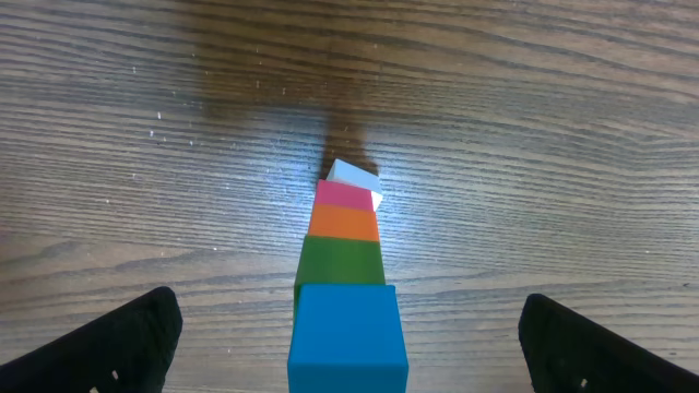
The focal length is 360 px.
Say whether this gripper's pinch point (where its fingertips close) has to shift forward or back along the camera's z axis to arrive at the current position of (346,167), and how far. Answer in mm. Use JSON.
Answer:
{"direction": "forward", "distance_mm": 88}

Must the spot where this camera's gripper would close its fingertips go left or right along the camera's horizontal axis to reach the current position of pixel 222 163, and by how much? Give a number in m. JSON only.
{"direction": "left", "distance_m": 0.068}

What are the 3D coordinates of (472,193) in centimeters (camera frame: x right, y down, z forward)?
(7.0, -0.4, 20.0)

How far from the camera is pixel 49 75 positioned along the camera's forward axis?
0.570ft

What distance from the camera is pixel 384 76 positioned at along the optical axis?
17.5 cm

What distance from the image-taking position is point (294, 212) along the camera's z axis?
0.205m

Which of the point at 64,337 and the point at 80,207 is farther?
the point at 80,207

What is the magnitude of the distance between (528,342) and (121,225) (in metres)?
0.214

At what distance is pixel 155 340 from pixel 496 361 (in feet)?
0.788

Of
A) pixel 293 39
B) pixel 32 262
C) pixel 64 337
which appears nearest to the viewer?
pixel 64 337

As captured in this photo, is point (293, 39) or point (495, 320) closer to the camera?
point (293, 39)

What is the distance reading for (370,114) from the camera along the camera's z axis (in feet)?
0.598

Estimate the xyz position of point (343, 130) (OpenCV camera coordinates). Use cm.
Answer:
(-0.2, -3.6, 18.6)

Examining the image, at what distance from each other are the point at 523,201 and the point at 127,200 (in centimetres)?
22.4

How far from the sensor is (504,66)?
173 mm

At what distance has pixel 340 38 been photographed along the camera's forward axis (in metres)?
0.168

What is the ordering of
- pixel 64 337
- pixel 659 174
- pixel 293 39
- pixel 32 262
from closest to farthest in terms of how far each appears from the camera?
pixel 64 337 → pixel 293 39 → pixel 659 174 → pixel 32 262

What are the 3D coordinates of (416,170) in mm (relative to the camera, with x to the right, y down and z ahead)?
(37, -16, 195)

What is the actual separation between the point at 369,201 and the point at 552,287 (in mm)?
153

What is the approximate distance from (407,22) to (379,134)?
0.178ft

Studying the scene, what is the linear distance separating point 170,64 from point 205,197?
70 mm

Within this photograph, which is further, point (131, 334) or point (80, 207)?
point (80, 207)

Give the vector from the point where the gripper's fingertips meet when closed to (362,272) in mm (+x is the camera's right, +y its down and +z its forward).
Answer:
(4, -9, 9)

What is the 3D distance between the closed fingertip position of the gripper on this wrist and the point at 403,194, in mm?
111

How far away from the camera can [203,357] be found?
0.825 ft

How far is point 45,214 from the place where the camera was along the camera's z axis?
0.204 meters

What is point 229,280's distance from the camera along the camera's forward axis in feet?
0.734
